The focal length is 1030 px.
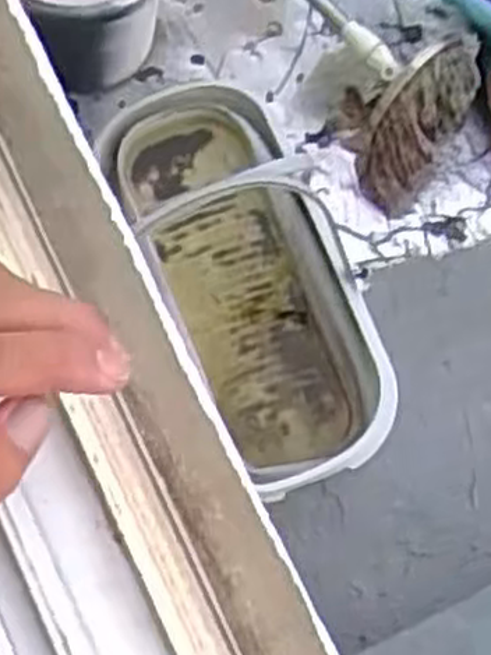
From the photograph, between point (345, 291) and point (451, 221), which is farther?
point (451, 221)

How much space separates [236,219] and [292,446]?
0.975ft

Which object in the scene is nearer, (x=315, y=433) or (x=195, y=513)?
(x=195, y=513)

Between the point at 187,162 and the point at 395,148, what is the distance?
0.26m

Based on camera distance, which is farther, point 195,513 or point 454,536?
point 454,536

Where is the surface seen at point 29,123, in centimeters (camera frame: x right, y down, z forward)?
(-10.0, -9.4, 48.2)

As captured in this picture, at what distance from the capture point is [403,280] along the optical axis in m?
1.36

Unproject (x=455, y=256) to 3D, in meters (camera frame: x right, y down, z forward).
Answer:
(0.276, -0.093, 1.380)

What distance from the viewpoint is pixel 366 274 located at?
1.34 m

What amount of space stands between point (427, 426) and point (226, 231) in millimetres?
355

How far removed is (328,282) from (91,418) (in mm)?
876

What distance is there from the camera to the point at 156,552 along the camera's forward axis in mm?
389

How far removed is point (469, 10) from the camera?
55.54 inches

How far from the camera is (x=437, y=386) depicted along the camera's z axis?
1.32 m

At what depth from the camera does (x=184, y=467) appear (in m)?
0.44

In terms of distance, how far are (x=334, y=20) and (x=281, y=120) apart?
0.479 feet

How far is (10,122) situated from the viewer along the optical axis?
1.588ft

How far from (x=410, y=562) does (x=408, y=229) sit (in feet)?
1.41

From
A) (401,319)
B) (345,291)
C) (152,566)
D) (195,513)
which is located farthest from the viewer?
(401,319)

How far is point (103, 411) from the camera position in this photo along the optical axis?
40.8 cm

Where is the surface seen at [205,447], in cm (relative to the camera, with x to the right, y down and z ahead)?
(-1.7, 5.2, 44.5)

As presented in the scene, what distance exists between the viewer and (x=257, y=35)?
1426 mm

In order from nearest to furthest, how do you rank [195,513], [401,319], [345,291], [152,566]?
[152,566] < [195,513] < [345,291] < [401,319]
